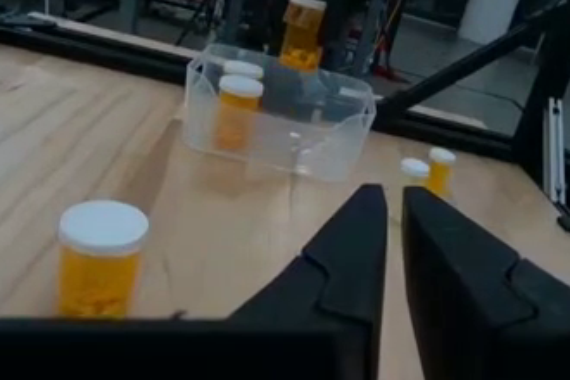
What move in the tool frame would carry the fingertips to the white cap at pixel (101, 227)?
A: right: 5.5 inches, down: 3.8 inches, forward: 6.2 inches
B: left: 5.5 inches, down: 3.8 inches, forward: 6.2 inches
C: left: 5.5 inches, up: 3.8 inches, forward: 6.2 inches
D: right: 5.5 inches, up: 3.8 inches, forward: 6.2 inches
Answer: B
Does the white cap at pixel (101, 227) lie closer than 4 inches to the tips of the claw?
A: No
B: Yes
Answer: A
